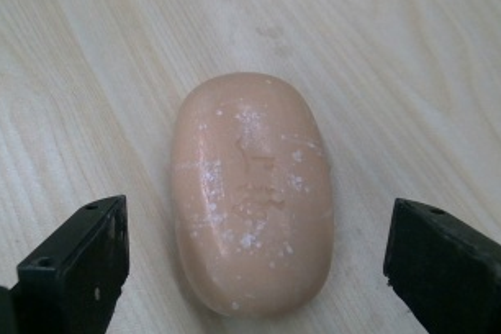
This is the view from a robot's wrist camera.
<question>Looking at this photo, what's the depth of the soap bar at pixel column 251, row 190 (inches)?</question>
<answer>~4.8 inches.</answer>
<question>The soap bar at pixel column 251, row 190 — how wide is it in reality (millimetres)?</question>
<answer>~57 millimetres.</answer>
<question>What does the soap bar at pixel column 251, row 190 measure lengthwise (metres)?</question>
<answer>~0.090 metres.</answer>
